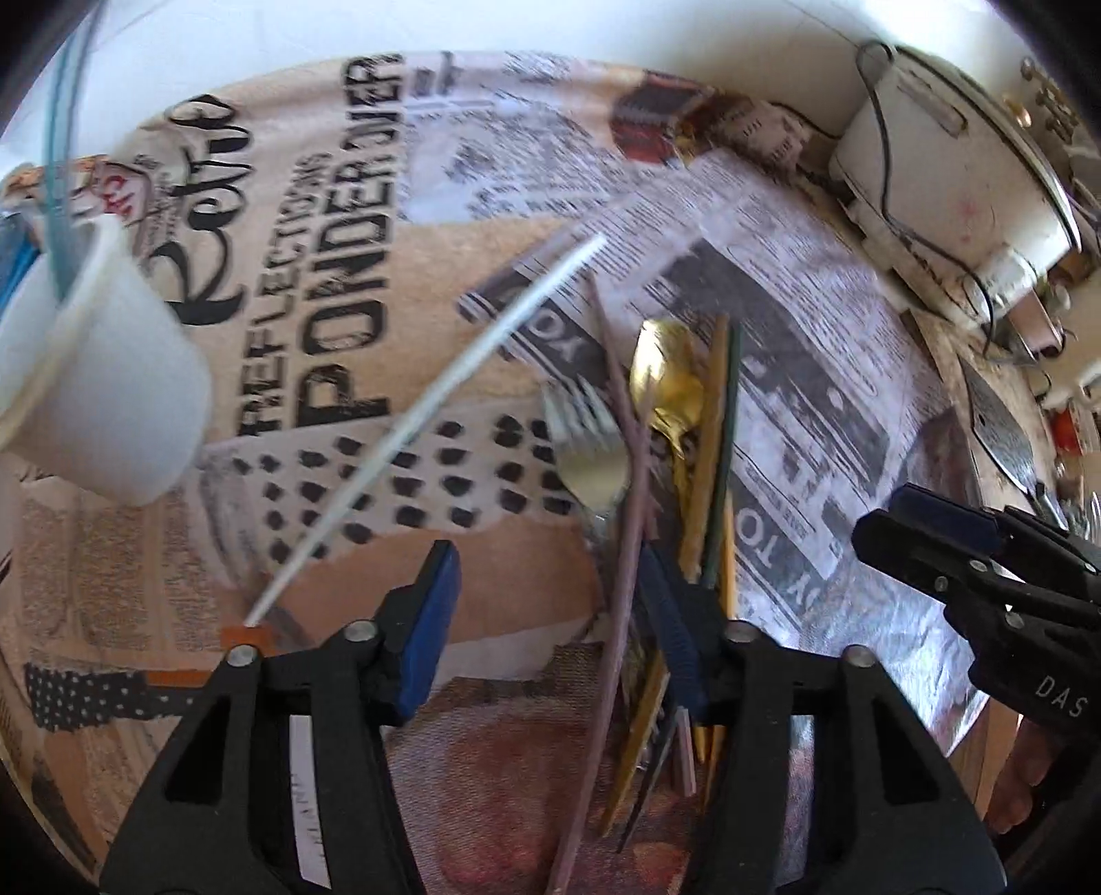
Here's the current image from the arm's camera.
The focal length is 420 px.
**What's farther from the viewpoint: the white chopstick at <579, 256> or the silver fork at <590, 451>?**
white chopstick

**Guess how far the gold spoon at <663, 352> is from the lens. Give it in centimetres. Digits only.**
16.3

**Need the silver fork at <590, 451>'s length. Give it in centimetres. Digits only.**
5.9

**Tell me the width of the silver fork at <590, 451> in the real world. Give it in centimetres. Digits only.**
2.6

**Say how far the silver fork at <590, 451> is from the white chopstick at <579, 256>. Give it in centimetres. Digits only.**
10.3

